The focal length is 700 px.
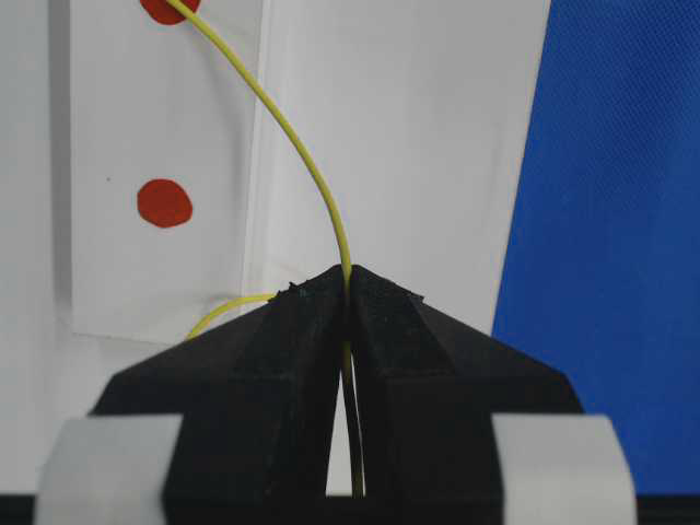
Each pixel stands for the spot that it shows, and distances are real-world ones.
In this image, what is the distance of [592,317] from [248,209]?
0.133 m

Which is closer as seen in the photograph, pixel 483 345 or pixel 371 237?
pixel 483 345

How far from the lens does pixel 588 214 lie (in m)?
0.246

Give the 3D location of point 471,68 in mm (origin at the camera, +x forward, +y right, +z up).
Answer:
(230, 44, 63)

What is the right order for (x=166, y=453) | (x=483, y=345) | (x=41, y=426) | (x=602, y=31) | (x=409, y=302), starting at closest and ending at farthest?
1. (x=166, y=453)
2. (x=483, y=345)
3. (x=409, y=302)
4. (x=602, y=31)
5. (x=41, y=426)

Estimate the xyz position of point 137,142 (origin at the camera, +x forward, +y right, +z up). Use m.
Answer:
(0.210, -0.061, 0.035)

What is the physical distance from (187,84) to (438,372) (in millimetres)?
149

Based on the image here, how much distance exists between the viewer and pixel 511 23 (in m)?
0.226

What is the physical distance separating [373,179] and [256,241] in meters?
0.045

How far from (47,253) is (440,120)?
0.144 m

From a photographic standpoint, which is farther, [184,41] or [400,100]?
[400,100]

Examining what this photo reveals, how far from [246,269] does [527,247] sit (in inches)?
3.95

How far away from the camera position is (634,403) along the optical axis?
268mm

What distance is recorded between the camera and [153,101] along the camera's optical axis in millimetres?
206

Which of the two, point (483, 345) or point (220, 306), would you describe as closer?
point (483, 345)

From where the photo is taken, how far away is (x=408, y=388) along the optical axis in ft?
0.246

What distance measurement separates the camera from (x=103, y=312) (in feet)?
0.750

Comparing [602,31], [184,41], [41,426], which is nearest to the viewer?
[184,41]

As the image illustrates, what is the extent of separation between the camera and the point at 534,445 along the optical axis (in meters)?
0.066

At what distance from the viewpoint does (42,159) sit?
23.5cm

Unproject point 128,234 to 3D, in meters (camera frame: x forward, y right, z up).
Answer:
(0.220, -0.066, 0.007)

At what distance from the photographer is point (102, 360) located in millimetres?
255

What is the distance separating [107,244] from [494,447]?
0.180 m
